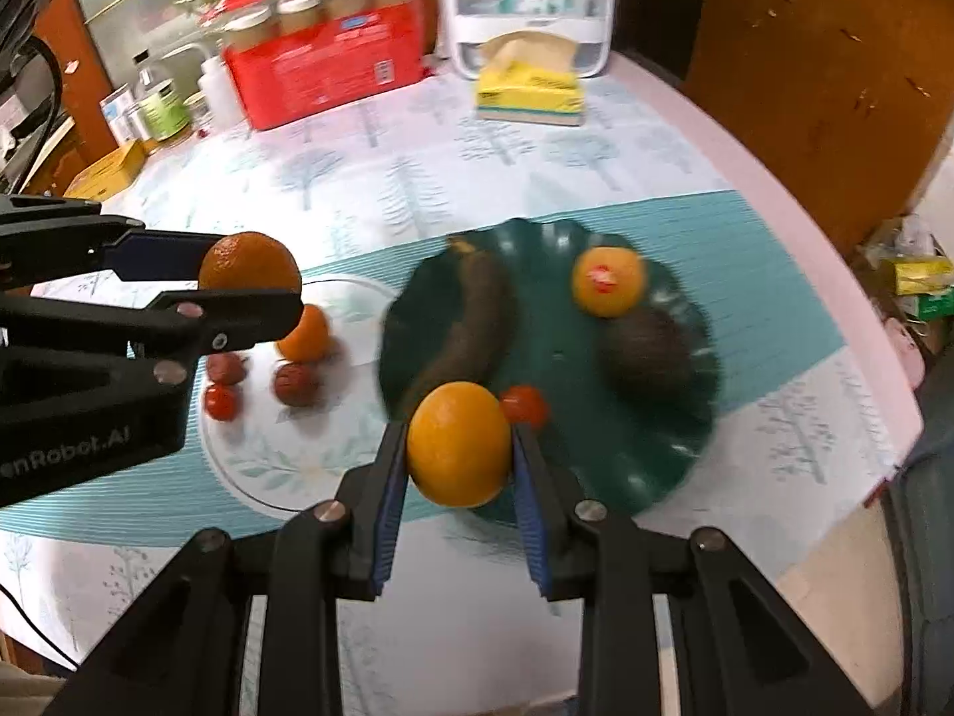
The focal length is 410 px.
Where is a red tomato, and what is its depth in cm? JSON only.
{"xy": [521, 402], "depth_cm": 23.3}
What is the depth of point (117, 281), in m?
0.363
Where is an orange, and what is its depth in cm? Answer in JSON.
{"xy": [458, 429], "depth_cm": 10.6}
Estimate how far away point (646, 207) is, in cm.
36.7
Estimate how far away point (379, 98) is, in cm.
52.7
